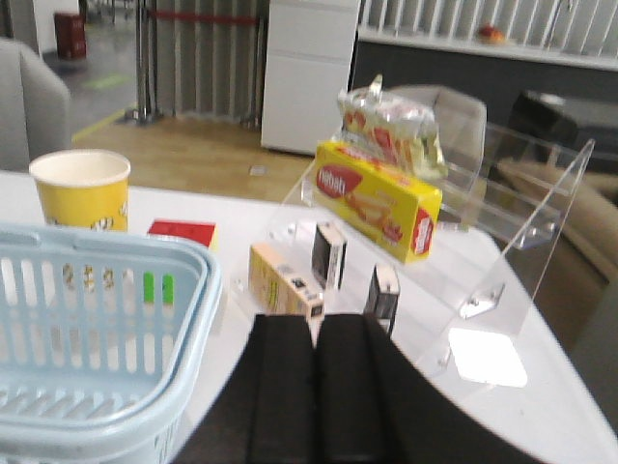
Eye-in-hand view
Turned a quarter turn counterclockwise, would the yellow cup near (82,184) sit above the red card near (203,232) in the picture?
No

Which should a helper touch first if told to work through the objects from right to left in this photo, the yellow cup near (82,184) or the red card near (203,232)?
The red card

